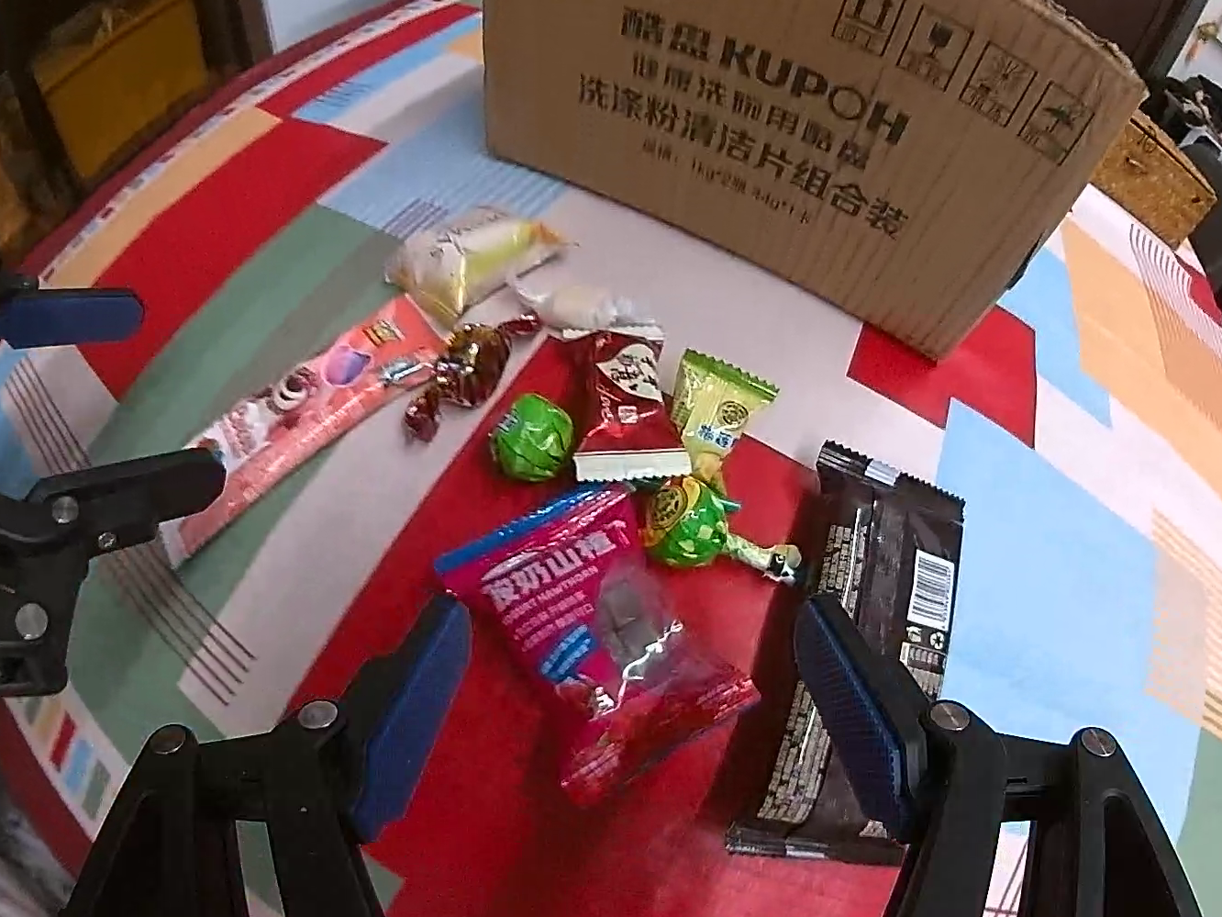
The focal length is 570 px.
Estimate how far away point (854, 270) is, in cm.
20.2
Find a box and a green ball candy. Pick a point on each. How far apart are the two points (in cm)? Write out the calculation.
Box: pixel (805, 82), depth ≈ 14.9 cm
Green ball candy: pixel (530, 441), depth ≈ 15.5 cm
Difference in the image plane ≈ 14.3 cm
Depth difference = 15.5 − 14.9 = 0.6 cm
Distance = √(difference in the image plane² + depth difference²) = √(14.3² + 0.6²) = 14.3 cm
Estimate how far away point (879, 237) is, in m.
0.183
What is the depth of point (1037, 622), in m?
0.170
